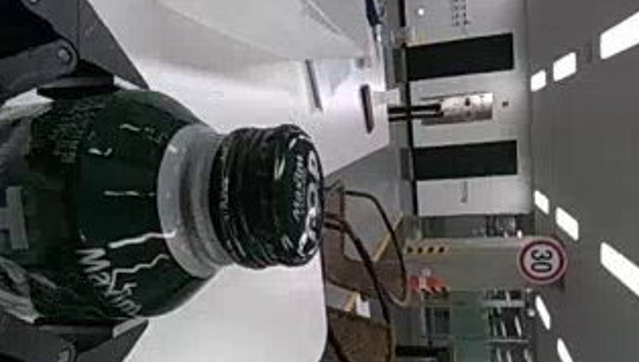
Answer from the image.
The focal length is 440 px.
Along the viewing direction, how far away is point (x=70, y=171), in m? Answer: The depth of point (x=70, y=171) is 0.11 meters.
distance from point (x=420, y=51) to point (x=489, y=153), in m? Answer: A straight line from point (x=420, y=51) to point (x=489, y=153) would be 2.09 meters long.
From this vantage point, how far off is point (x=524, y=92), in m? Answer: The camera's distance to point (x=524, y=92) comes out to 7.27 meters.
Work out how far point (x=420, y=51) is from the camera's viewpoint. Answer in m. Answer: From the viewpoint of this photo, point (x=420, y=51) is 7.42 meters away.
